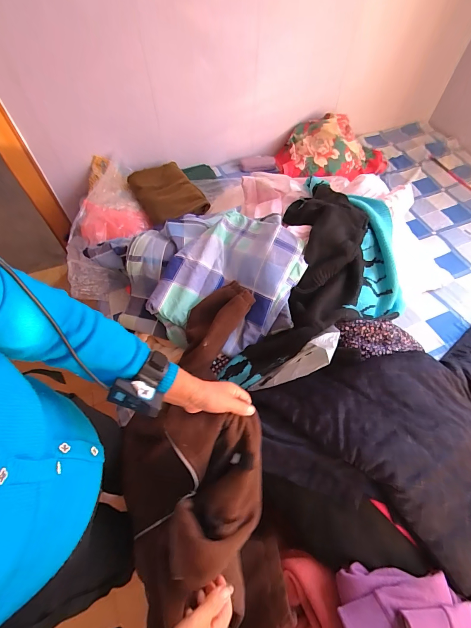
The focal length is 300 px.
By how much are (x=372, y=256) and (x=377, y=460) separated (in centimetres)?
54.4

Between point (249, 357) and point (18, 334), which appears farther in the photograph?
point (249, 357)

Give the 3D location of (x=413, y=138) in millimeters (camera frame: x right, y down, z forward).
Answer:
(855, -841, 1421)

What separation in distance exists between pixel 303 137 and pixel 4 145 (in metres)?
1.207

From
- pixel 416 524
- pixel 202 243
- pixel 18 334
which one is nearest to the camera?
pixel 18 334

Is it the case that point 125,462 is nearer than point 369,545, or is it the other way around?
point 369,545

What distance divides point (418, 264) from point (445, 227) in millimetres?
264

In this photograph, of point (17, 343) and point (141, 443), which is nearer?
point (17, 343)

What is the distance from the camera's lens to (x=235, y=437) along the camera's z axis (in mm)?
484

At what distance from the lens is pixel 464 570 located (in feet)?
1.509

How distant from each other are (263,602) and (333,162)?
4.612 ft

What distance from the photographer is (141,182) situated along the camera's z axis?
3.804 feet

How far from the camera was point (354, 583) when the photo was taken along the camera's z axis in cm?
48.0

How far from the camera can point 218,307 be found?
770 mm

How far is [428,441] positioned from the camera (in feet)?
1.784

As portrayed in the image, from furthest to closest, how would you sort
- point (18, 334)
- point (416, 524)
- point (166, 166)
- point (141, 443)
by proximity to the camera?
point (166, 166)
point (141, 443)
point (416, 524)
point (18, 334)

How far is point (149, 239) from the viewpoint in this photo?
0.880m

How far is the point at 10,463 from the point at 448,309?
1.131 meters

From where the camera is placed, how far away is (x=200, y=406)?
0.470m

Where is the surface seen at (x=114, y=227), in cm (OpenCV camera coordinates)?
(-44.0, -31.3, 107.7)

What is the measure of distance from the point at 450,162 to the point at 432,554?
4.941 ft

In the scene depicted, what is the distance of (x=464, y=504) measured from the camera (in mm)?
485

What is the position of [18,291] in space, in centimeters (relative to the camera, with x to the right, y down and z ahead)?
(-23.2, -2.4, 31.6)
